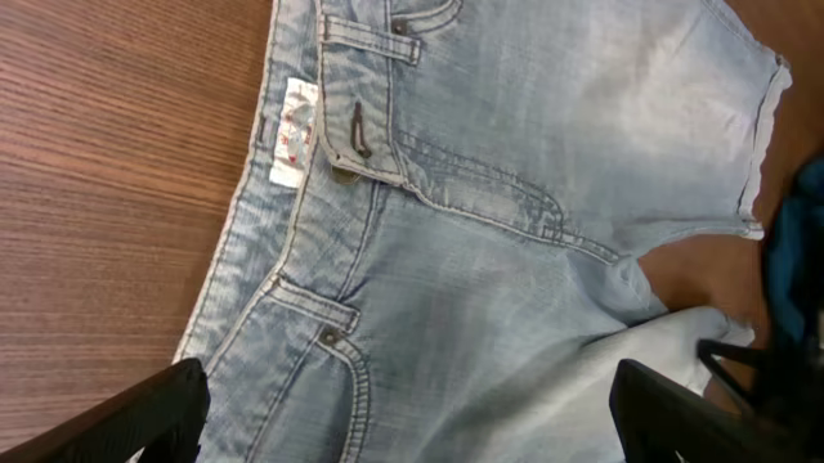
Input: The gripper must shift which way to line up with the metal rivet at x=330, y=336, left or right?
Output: Left
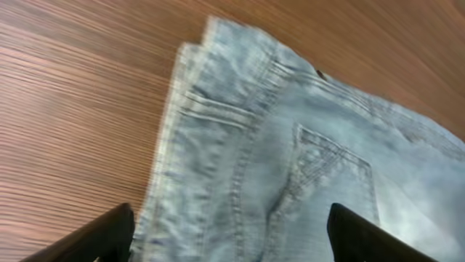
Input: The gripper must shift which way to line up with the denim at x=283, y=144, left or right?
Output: Right
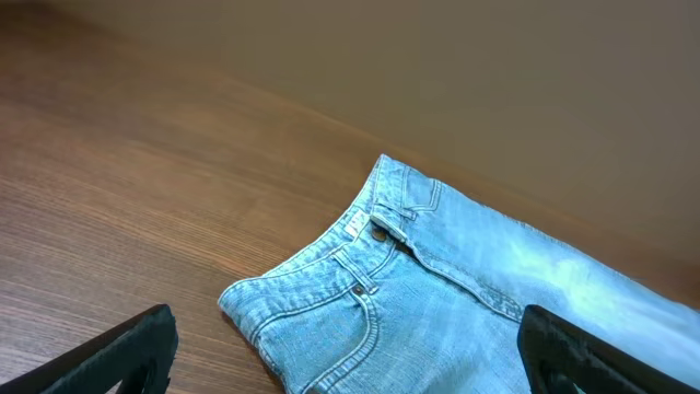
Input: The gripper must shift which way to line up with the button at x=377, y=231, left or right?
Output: Right
